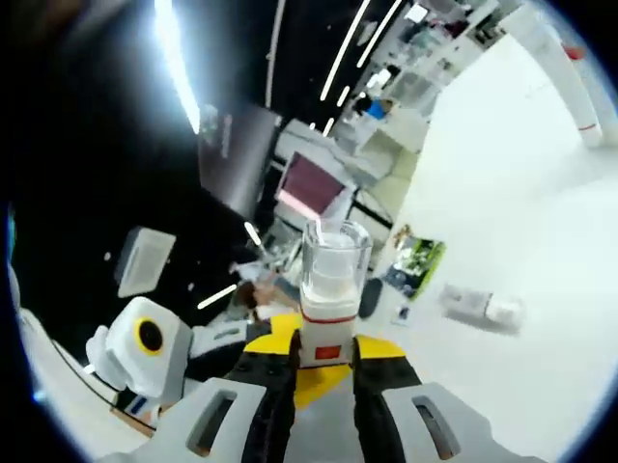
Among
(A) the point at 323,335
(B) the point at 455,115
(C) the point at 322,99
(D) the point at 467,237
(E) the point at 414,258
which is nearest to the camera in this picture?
(A) the point at 323,335

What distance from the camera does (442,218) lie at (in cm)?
35.2

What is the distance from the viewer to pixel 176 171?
2026mm

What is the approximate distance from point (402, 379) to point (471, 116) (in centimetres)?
62.9

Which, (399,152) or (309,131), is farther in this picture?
(309,131)

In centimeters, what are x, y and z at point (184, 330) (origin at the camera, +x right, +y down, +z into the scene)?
(-11.5, 7.5, 13.2)

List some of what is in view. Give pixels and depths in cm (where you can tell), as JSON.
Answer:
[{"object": "table", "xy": [541, 231]}, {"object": "small white container", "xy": [480, 304], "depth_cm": 16.3}]

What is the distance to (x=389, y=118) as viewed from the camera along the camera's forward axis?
220.6cm

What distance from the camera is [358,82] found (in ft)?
11.365

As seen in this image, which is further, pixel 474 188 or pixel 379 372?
pixel 474 188

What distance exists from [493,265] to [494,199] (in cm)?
11.6

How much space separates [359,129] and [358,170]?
90.6 cm

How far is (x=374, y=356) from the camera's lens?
0.087m

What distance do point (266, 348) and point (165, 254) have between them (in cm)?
311.3

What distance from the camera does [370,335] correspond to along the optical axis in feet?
1.225

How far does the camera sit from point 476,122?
0.338 meters

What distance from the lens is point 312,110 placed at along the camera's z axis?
4.039 metres

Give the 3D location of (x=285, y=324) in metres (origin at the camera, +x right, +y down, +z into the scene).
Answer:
(-0.026, 0.060, 0.137)
